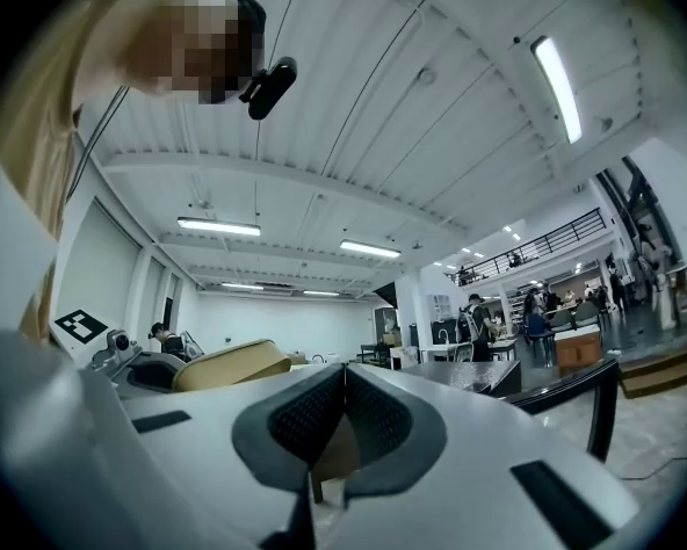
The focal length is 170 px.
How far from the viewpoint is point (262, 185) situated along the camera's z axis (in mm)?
1918

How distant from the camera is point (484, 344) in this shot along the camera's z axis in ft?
7.210

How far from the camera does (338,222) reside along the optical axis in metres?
2.738

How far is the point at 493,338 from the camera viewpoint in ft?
7.839

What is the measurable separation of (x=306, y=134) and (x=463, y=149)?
5.402 feet

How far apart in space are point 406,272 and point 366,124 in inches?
139.03

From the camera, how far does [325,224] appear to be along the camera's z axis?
9.142 ft

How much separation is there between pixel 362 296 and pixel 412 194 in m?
4.177

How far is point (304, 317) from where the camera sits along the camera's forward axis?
5.630 m

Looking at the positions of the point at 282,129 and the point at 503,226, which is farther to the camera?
the point at 503,226

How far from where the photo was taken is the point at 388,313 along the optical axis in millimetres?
4915

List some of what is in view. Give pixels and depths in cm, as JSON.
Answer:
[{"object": "container", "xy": [229, 362], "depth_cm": 17.5}]

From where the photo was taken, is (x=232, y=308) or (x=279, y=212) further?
(x=232, y=308)

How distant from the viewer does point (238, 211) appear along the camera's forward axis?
2.324 metres

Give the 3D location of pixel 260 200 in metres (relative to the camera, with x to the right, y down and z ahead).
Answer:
(-1.133, -1.017, 2.157)

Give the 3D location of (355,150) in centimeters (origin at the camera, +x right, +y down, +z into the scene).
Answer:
(11.8, -127.2, 155.9)

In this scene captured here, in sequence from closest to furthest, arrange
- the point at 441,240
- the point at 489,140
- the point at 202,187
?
the point at 489,140 < the point at 202,187 < the point at 441,240

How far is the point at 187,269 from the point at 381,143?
5.409m
